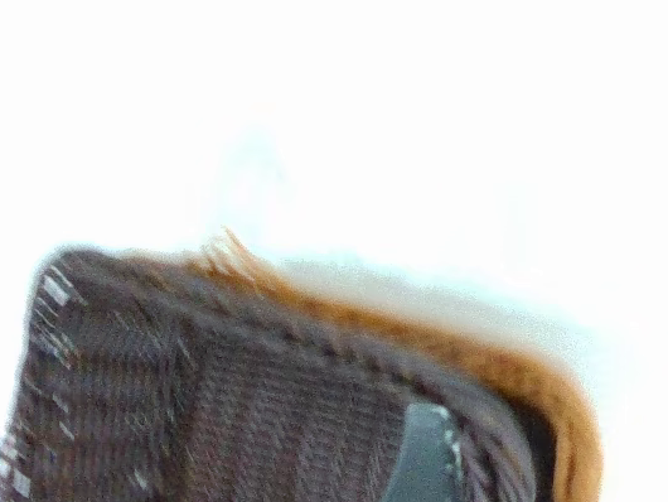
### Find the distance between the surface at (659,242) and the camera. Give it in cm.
approximately 34.8cm

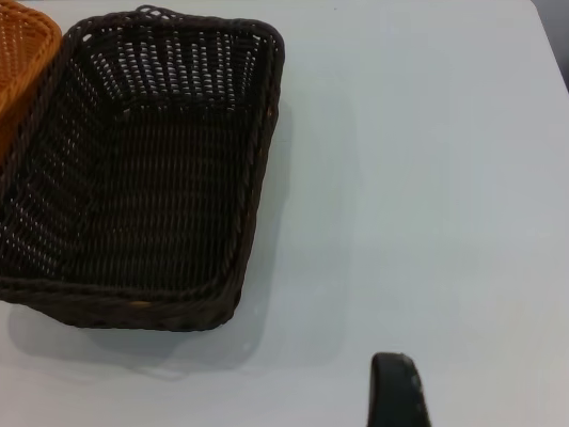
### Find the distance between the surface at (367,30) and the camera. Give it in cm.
approximately 72.8cm

